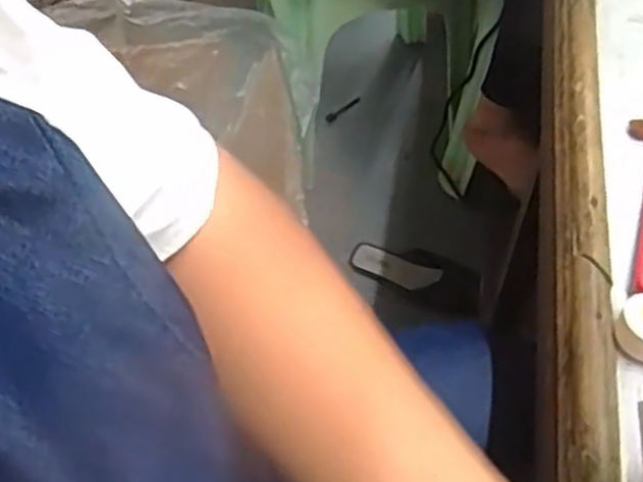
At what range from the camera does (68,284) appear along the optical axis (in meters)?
0.25

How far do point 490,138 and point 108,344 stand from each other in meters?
0.92

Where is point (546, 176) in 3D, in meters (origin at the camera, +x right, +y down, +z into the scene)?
(0.171, -0.050, 0.578)

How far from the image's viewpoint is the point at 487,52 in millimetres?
1075

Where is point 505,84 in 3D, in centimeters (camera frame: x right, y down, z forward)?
(23.5, -20.2, 95.9)

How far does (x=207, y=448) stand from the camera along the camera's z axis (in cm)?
27.6

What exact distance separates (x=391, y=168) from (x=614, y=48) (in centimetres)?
84.8

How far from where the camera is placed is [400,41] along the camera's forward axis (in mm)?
1548

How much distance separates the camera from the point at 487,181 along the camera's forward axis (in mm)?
1265

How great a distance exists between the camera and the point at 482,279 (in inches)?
48.12

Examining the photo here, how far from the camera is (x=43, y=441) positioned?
0.21 meters

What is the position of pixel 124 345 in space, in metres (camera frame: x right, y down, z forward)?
(-0.066, 0.034, 0.258)

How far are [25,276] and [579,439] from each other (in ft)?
0.91

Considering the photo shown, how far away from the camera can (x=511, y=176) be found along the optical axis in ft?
3.59

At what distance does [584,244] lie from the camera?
0.45 metres
